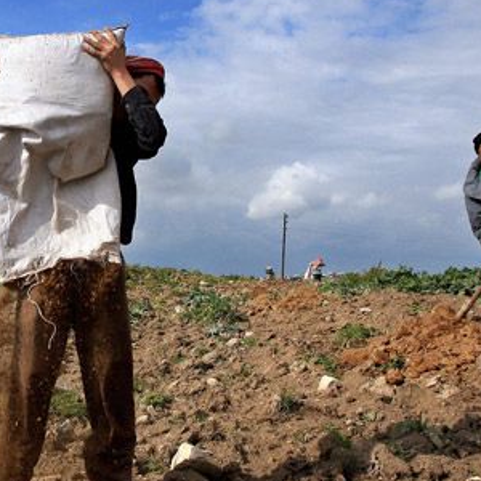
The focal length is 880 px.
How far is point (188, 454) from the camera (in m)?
4.26
